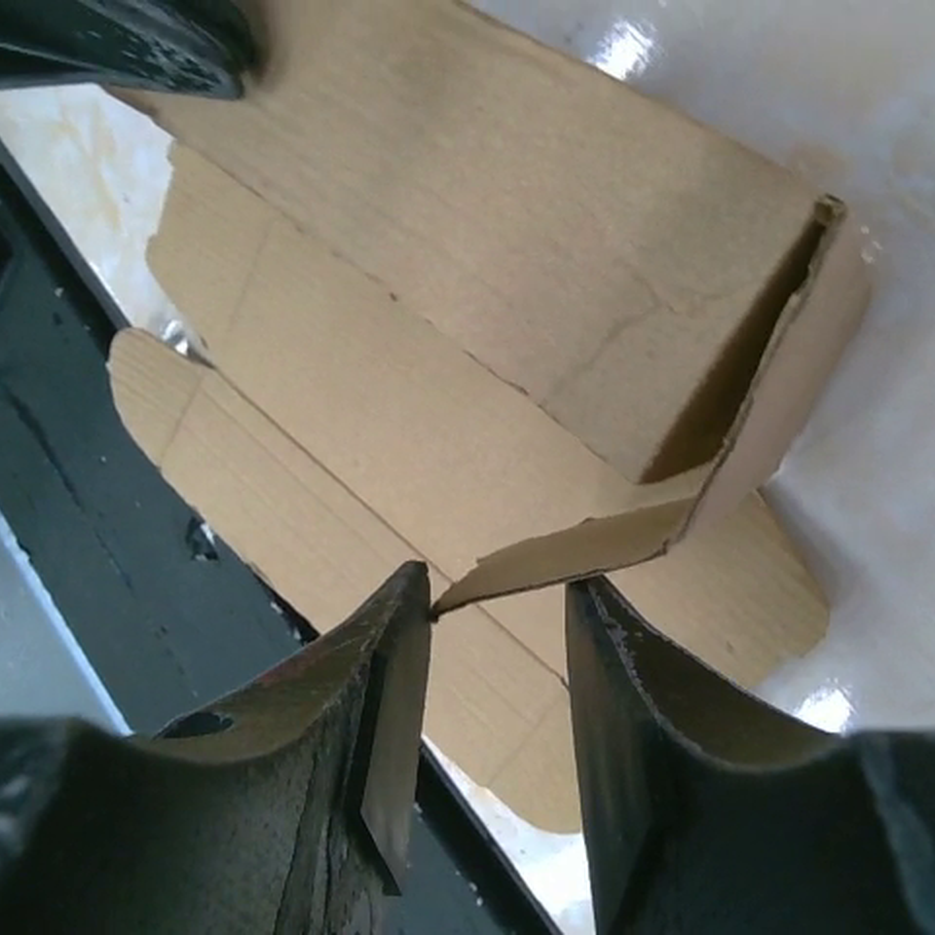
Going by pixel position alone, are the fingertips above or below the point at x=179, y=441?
The fingertips appear below the point at x=179, y=441 in the frame.
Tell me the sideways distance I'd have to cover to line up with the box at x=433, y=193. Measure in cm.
About 1.1 cm left.
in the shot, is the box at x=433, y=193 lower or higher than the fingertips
The box at x=433, y=193 is higher in the shot.
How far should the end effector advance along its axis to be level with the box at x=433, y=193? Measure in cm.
Approximately 4.0 cm.
